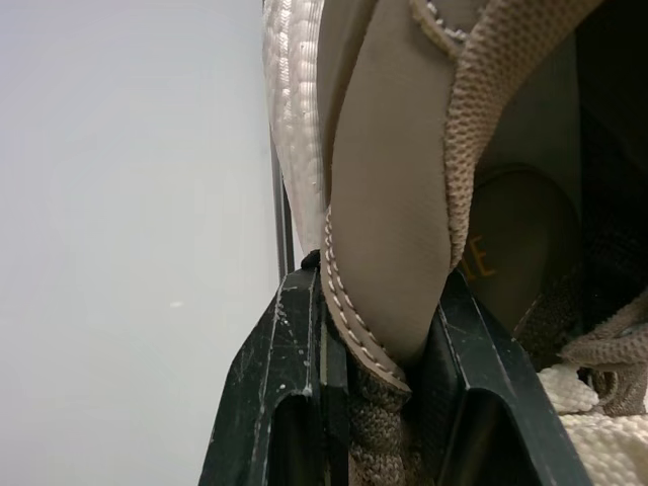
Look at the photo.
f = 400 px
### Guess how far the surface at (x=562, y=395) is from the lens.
71 mm

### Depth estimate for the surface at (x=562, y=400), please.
71 mm

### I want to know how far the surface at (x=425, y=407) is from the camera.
64 mm

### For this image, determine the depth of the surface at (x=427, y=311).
61 mm

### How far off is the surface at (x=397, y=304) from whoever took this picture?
62 mm

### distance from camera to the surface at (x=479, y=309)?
66 mm

